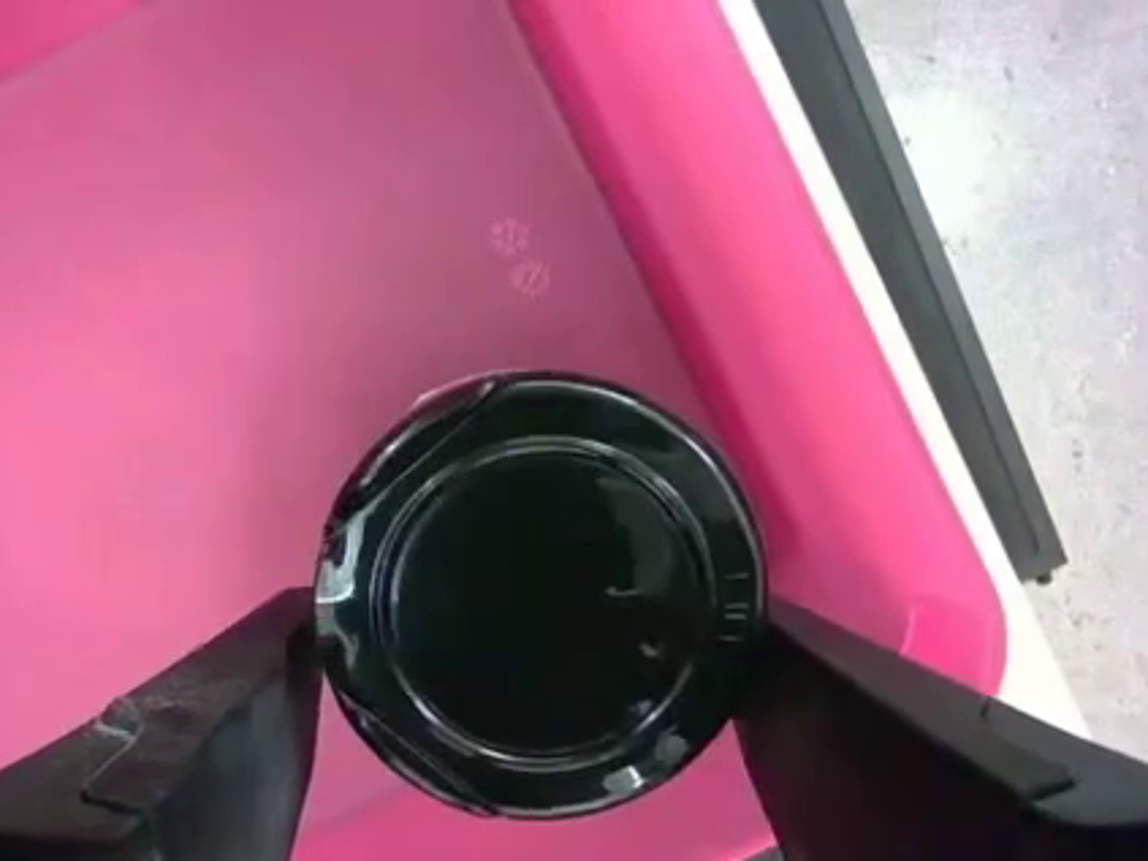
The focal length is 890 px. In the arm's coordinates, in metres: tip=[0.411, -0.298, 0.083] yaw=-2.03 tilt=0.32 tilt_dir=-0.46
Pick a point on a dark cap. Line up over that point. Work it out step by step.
Dark cap: pixel (538, 593)
Where the gripper would land: (544, 630)
Offset right in the picture ≈ -0.003 m
Offset up in the picture ≈ 0.008 m
Picture right, in the arm's axes = (cos(yaw), sin(yaw)) = (cos(-2.03), sin(-2.03)) = (-0.443, -0.896)
Picture up, in the arm's axes = (-sin(yaw), cos(yaw)) = (0.896, -0.443)
Move = offset right × picture right + offset up × picture up = -0.003 × (-0.443, -0.896) + 0.008 × (0.896, -0.443) = (0.008, -0.001) m
New position = tip + move = (0.411, -0.298) + (0.008, -0.001) = (0.419, -0.299) m
Distance to move = √(0.008² + (-0.001)²) = 0.008 m
Lined up to begin with (within 0.02 m)? 0.008 < 0.02, so yes
